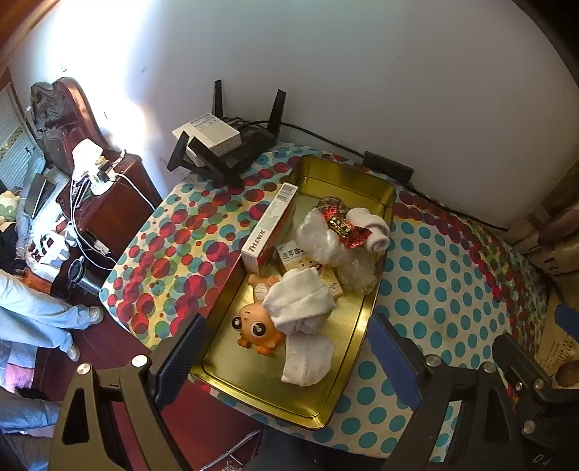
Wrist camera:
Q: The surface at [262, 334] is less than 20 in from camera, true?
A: Yes
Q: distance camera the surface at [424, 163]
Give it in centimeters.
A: The camera is 34.5 cm from the surface at [424, 163].
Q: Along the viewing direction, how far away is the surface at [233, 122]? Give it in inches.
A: Close to 15.1 in.
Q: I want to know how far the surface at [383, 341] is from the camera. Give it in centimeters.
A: It's roughly 8.7 cm from the lens.
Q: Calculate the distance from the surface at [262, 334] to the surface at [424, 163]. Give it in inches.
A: About 15.3 in apart.
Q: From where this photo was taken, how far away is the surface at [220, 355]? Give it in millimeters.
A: Maybe 225 mm.
